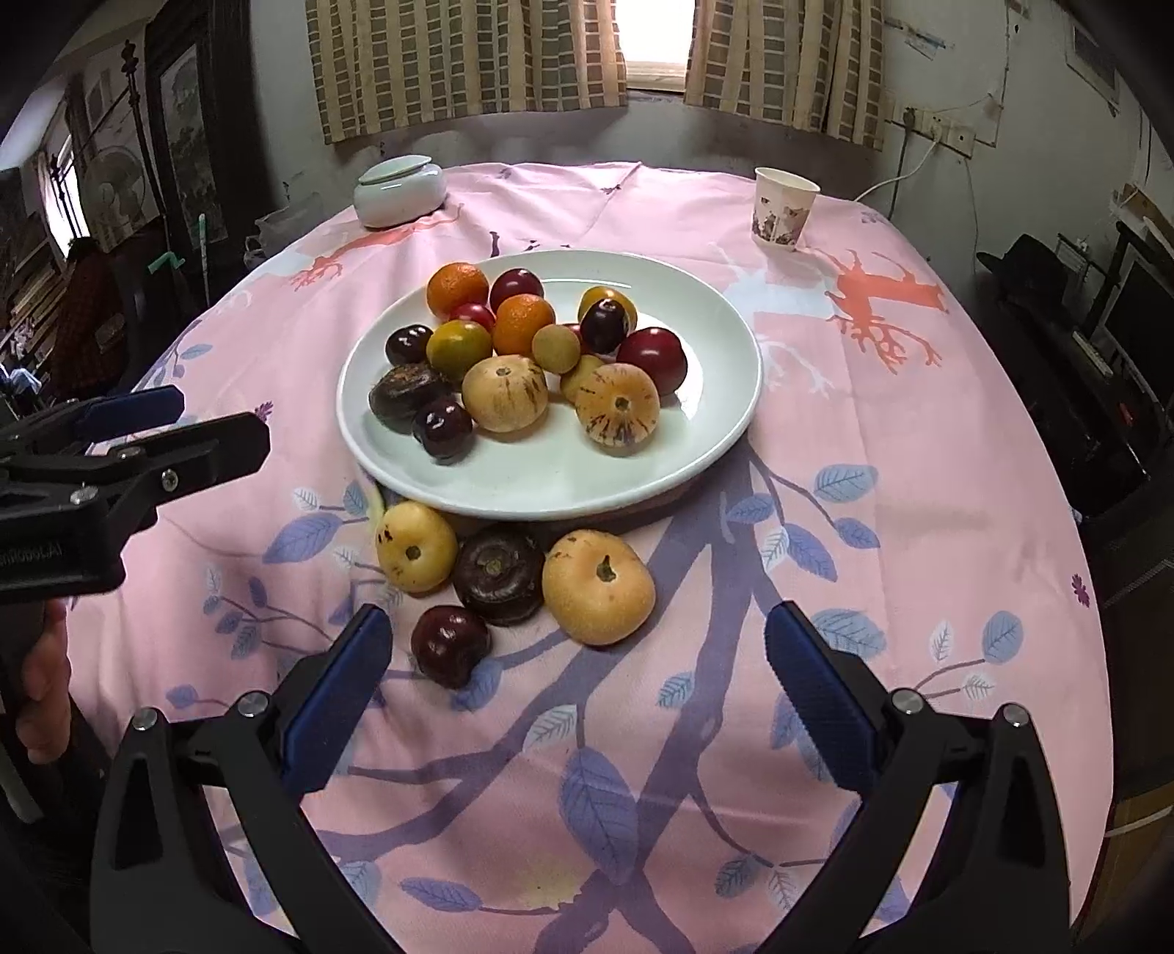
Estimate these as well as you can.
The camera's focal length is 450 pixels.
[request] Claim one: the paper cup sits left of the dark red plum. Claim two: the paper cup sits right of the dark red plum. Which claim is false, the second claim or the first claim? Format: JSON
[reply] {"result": "the first claim"}
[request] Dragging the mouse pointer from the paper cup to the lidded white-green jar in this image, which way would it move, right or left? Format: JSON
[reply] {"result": "left"}
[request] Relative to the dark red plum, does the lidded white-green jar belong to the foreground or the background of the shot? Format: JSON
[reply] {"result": "the background"}
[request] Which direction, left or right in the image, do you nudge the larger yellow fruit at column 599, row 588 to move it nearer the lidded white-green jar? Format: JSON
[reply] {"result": "left"}
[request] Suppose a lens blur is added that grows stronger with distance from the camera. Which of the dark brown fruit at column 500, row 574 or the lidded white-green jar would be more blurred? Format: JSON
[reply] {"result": "the lidded white-green jar"}
